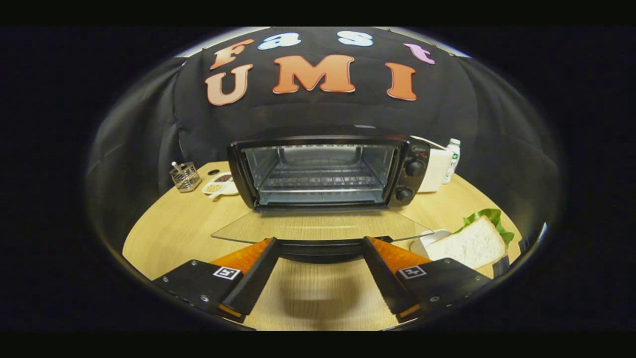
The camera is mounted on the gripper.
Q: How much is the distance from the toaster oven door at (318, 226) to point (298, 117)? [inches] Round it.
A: 25
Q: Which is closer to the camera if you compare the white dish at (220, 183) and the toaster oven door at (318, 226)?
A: toaster oven door
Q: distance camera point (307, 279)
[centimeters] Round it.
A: 21
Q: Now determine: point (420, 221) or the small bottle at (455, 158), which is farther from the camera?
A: small bottle at (455, 158)
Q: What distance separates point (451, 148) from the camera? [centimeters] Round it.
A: 40
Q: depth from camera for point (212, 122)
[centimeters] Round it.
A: 74
